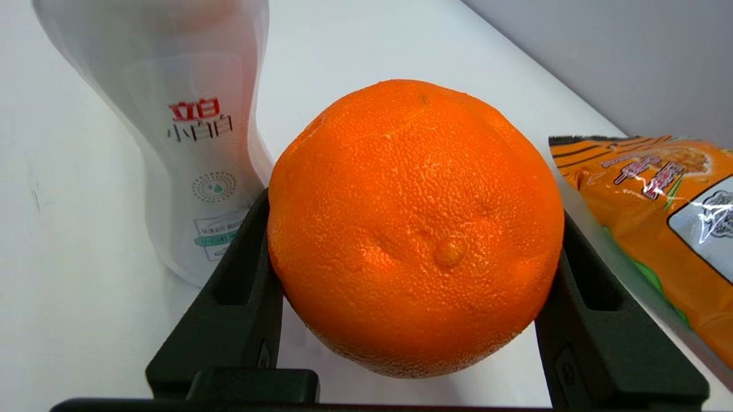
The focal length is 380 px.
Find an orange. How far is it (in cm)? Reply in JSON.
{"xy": [416, 222], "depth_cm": 7.4}
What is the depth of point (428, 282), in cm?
7.4
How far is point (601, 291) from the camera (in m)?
0.085
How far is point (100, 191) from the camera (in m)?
0.186
